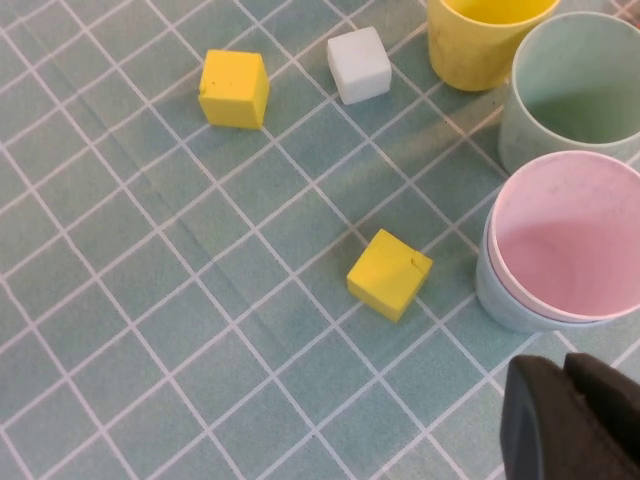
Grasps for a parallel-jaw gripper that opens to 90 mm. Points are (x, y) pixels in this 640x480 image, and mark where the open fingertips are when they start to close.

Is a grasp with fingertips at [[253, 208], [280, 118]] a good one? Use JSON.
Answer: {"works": false, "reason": "slips"}

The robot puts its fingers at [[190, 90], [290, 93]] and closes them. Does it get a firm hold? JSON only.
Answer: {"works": true}

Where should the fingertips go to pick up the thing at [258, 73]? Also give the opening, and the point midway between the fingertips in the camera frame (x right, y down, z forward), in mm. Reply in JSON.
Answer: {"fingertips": [[197, 95], [281, 104]], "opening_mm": 58, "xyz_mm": [-56, -98, 406]}

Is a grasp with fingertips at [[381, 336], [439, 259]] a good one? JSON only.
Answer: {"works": false, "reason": "blocked"}

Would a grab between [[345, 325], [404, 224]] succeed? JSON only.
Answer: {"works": true}

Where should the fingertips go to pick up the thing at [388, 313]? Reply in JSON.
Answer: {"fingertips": [[378, 352], [401, 216]]}

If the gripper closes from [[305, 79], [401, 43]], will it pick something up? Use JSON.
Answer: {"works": true}

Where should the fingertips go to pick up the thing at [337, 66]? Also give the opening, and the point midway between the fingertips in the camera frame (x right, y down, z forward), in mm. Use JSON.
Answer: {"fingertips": [[340, 118], [381, 32]], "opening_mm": 71, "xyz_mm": [26, -115, 407]}

